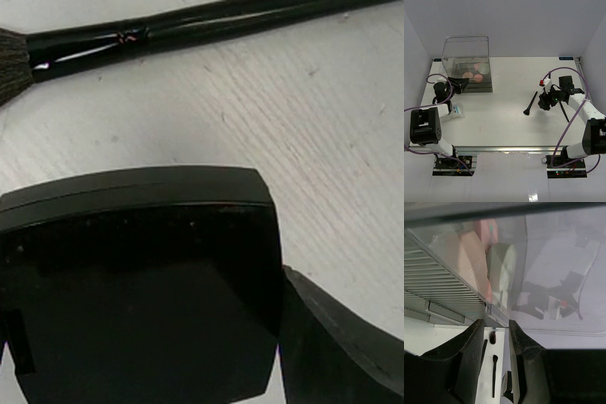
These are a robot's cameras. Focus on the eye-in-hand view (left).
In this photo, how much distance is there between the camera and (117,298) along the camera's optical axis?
5.22 inches

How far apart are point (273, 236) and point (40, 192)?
0.056 meters

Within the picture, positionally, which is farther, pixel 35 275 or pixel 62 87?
pixel 62 87

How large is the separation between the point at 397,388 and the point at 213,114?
16.1cm

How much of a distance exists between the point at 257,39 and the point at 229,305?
4.80 inches

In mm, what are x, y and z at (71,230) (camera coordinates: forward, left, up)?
(124, 29, -6)

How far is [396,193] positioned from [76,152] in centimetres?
12.7

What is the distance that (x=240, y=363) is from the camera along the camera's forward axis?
14.7 cm

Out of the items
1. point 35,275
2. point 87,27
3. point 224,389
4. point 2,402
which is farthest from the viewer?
point 2,402

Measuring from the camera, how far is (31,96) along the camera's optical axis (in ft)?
0.733

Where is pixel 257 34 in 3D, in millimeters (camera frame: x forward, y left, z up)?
(223, -21, 63)

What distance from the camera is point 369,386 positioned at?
0.085 m

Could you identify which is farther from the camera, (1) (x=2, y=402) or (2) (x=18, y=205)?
(1) (x=2, y=402)

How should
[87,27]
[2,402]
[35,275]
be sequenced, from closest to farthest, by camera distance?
[35,275] < [87,27] < [2,402]

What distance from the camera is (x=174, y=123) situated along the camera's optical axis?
8.89 inches

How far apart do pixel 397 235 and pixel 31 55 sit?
15.7 cm

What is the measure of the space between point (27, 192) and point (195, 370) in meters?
0.061

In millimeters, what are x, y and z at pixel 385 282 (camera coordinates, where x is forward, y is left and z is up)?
(235, -73, -32)

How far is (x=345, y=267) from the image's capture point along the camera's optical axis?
0.768 ft

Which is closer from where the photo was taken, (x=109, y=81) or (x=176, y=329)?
(x=176, y=329)

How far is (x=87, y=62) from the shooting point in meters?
0.215

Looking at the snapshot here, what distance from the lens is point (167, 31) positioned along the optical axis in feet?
0.694

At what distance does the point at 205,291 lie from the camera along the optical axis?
135mm
